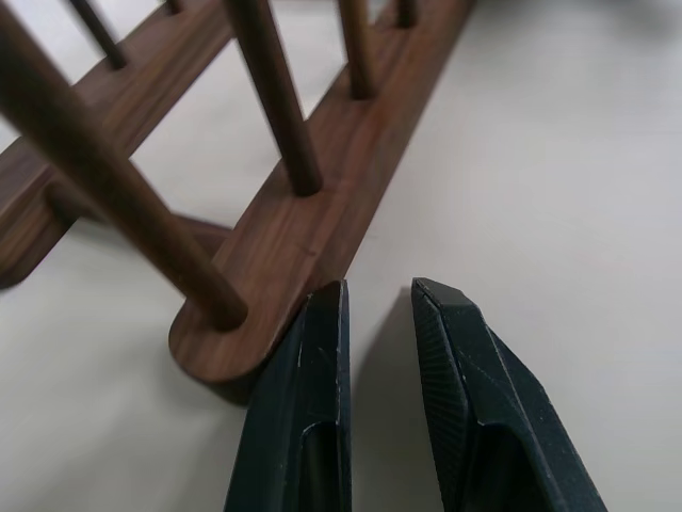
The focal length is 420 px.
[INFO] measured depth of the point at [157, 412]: 9.6 centimeters.
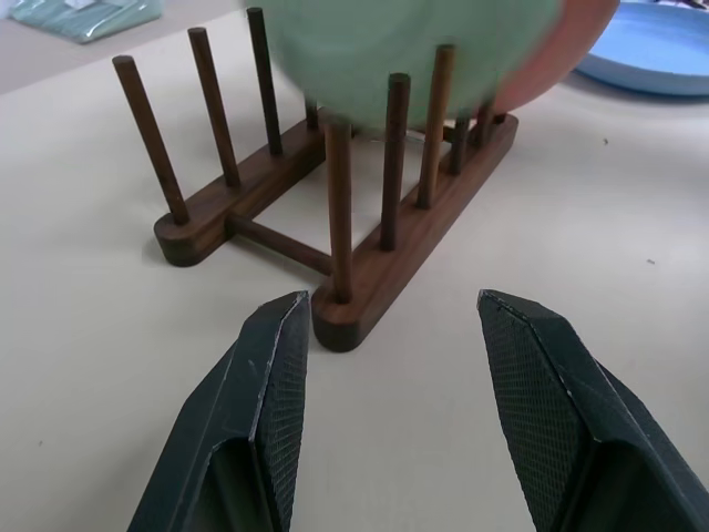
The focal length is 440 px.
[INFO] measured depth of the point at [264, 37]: 21.7 centimeters.
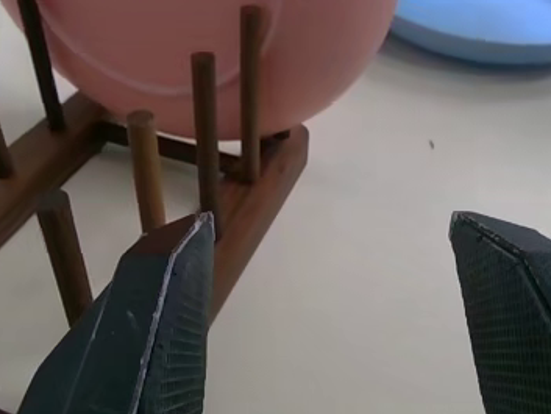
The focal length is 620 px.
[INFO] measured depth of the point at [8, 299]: 23.7 centimeters.
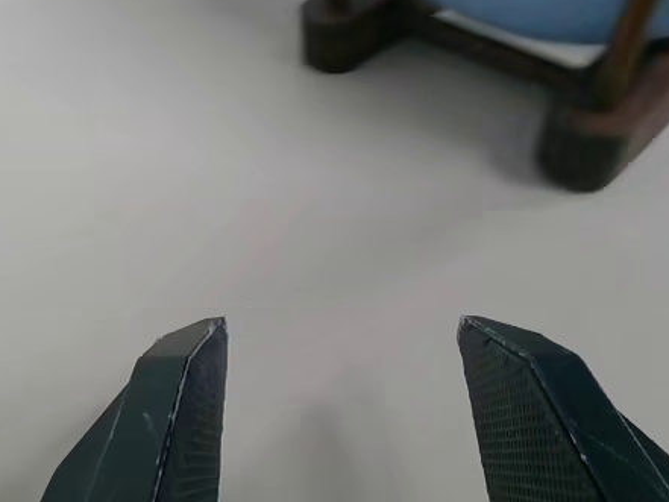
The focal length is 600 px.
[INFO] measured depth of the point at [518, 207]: 17.1 centimeters.
